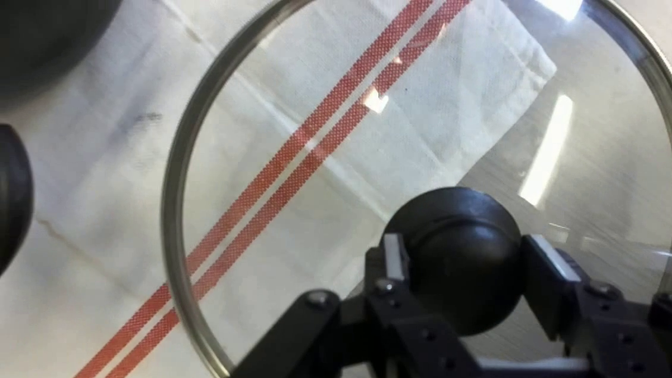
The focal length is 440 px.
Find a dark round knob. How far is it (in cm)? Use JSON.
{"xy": [458, 230], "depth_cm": 15.3}
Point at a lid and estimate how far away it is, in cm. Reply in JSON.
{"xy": [371, 102], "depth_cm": 25.8}
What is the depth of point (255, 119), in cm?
25.8
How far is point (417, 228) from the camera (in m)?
0.16
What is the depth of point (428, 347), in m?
0.09
